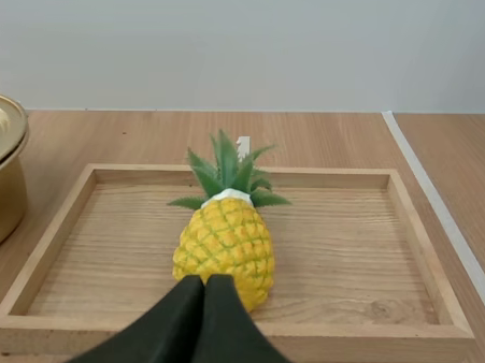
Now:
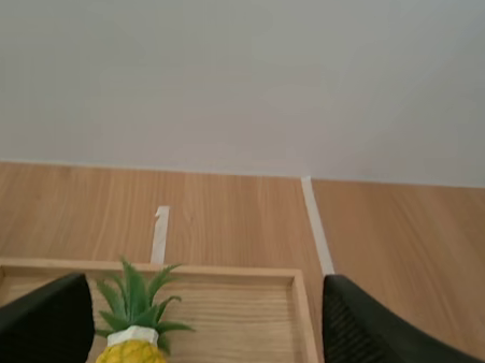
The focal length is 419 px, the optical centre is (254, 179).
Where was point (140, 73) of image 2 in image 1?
[217, 0]
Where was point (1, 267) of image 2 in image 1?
[94, 172]
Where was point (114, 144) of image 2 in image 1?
[193, 84]
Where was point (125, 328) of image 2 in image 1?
[219, 191]
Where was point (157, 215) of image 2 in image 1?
[238, 142]
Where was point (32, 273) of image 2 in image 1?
[122, 178]
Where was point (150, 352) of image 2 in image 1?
[247, 206]
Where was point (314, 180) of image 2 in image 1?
[396, 114]
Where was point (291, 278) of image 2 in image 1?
[387, 177]
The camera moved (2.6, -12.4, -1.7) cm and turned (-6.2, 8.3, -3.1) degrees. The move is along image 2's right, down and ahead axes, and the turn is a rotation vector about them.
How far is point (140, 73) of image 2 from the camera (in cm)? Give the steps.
In image 1: (217, 0)
Lens distortion: small
With the camera's turn undone = (217, 0) rotated by (6.2, -8.3, 3.1) degrees = (163, -65)
Shift in y = -65 - 73 = -138 px
Pixels from centre = -65 - 179 = -244 px
Depth = (focal length × move down - pixels from centre × move ahead) / shift = (419 × (-12.4) - (-244) × (-1.7)) / (-138) = (-5195.6 - 414.8) / (-138) = -5610.4 / (-138) = 40.7 cm
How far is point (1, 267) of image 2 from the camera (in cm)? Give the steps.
In image 1: (94, 172)
Lens distortion: small
With the camera's turn undone = (94, 172) rotated by (6.2, -8.3, 3.1) degrees = (20, 113)
Shift in y = 113 - 267 = -154 px
Pixels from centre = 113 - 179 = -66 px
Depth = (focal length × move down - pixels from centre × move ahead) / shift = (419 × (-12.4) - (-66) × (-1.7)) / (-154) = (-5195.6 - 112.2) / (-154) = -5307.8 / (-154) = 34.5 cm
